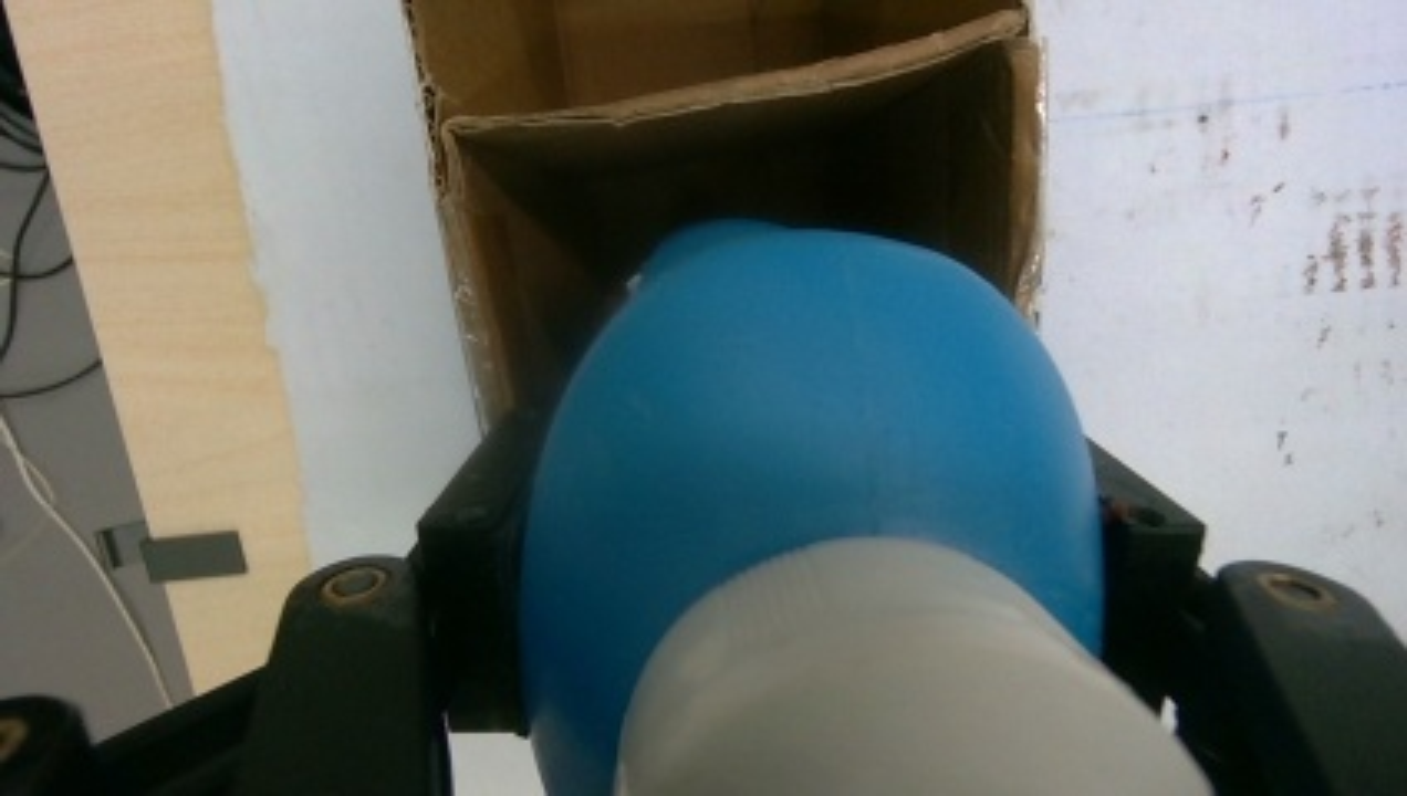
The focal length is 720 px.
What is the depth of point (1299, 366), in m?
0.293
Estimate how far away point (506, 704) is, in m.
0.080
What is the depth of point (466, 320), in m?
0.126
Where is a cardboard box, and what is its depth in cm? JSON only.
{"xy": [632, 117], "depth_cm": 11.9}
